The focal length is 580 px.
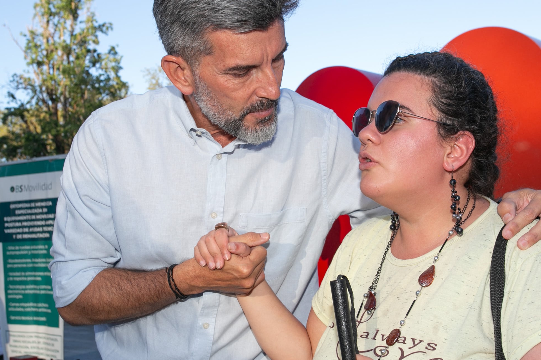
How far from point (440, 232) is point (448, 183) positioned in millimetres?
157

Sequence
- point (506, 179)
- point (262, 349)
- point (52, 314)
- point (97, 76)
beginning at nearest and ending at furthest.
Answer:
point (262, 349), point (506, 179), point (52, 314), point (97, 76)

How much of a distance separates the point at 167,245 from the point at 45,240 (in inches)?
170

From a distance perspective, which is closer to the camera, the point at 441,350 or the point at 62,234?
the point at 441,350

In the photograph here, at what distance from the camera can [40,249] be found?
5.96 meters

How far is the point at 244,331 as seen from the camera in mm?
2058

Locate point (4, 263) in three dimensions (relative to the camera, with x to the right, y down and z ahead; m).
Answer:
(-2.87, 0.90, 6.30)

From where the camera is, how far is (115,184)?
2073 mm

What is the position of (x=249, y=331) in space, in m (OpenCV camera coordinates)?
(-0.07, 0.54, 2.06)

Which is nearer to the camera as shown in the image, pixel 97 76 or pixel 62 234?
pixel 62 234

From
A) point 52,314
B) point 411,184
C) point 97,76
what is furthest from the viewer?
point 97,76

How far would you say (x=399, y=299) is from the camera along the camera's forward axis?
64.8 inches

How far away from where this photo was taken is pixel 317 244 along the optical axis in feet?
7.35

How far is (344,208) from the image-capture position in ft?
7.45

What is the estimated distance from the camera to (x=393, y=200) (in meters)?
1.76

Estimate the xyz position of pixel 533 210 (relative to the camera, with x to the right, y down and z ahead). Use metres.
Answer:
(0.69, 0.08, 1.51)

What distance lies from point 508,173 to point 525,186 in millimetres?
215

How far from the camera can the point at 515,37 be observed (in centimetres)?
340

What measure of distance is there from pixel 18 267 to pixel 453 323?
222 inches

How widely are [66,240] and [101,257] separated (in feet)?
0.45

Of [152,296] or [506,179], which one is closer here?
[152,296]

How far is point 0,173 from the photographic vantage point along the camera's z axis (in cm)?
635

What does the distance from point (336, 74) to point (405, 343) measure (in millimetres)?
2815
